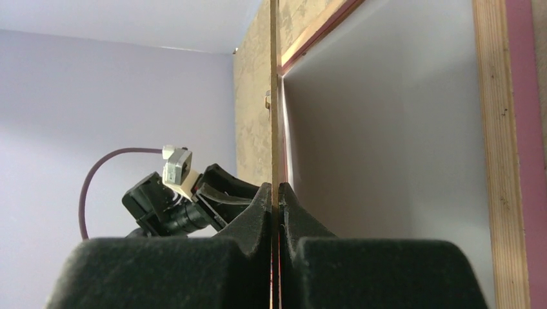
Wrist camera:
Pick the farther one: pixel [242, 62] or pixel [229, 206].
a: pixel [229, 206]
b: pixel [242, 62]
b
does the camera sit more than 10 cm from pixel [427, 18]
a: No
b: Yes
b
What is the distance between the camera and pixel [240, 194]?
a: 22.1 cm
b: 45.7 cm
c: 10.7 cm
b
Which sits further from the lens, pixel [257, 127] or pixel [26, 157]?
a: pixel [26, 157]
b: pixel [257, 127]
a
What's the spatial distance between pixel [113, 171] and pixel [229, 206]?
a: 115.2 cm
b: 76.6 cm
c: 173.2 cm
d: 50.9 cm
d
